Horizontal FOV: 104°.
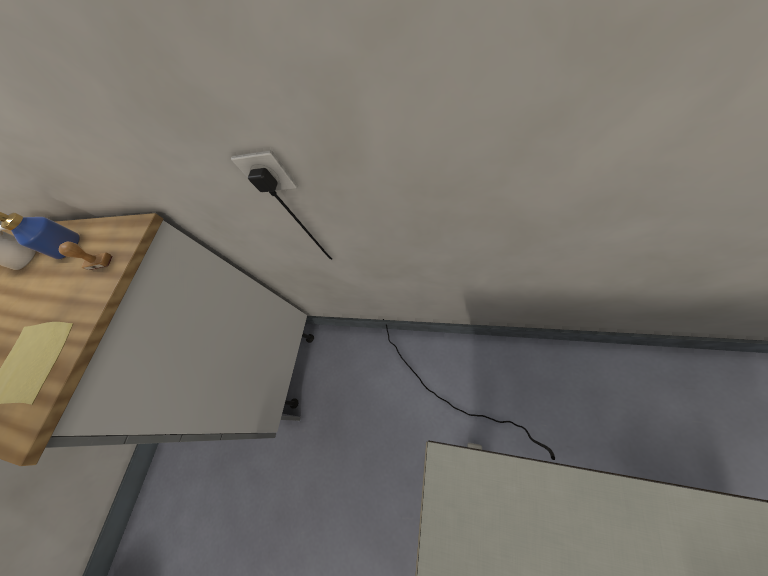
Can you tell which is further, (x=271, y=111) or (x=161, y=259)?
(x=161, y=259)

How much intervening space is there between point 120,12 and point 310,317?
1.151 metres

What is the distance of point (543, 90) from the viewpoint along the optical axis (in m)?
0.349

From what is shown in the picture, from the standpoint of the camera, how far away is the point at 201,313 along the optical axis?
83.9cm

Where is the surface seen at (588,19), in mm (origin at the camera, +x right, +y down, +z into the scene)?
(195, -256, 285)

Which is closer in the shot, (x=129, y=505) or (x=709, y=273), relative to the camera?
(x=709, y=273)

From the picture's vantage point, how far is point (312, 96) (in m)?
0.398

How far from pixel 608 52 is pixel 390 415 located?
1201 mm

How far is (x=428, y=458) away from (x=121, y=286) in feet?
2.322

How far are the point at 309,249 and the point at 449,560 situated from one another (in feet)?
2.214

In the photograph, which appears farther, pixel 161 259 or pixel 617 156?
pixel 161 259

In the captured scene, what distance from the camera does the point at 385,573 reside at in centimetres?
101.2

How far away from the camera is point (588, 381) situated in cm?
107.6

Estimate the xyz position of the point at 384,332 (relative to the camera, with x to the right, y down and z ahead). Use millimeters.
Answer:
(2, 204, 1371)

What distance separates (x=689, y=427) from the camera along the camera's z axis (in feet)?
3.118

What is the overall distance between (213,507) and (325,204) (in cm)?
140.7

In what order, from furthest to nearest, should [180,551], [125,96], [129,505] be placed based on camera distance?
[129,505], [180,551], [125,96]

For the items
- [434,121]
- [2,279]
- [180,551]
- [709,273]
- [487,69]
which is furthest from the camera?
[180,551]

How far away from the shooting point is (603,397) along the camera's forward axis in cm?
104.4

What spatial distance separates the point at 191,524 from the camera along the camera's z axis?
1257 millimetres

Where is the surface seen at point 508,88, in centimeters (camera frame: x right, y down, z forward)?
(14.7, -23.5, 35.3)

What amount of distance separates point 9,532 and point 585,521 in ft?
5.650

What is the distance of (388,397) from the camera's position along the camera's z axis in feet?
4.091
